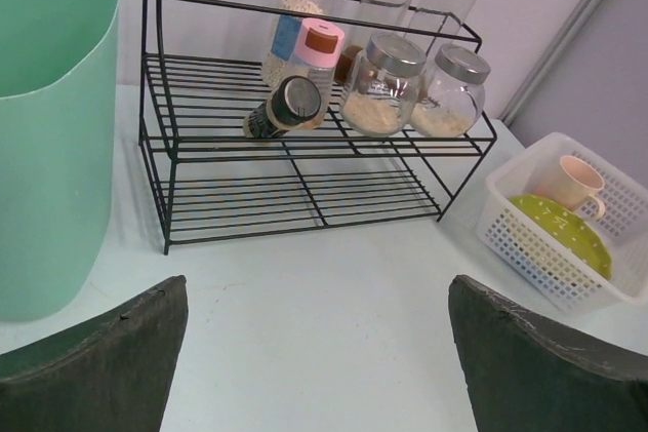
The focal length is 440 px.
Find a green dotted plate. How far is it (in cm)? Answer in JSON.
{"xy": [554, 218], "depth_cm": 76.4}
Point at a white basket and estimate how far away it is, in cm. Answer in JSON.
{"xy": [638, 226], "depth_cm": 79.5}
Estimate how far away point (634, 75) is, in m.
0.821
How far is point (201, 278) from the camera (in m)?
0.505
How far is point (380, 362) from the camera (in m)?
0.507
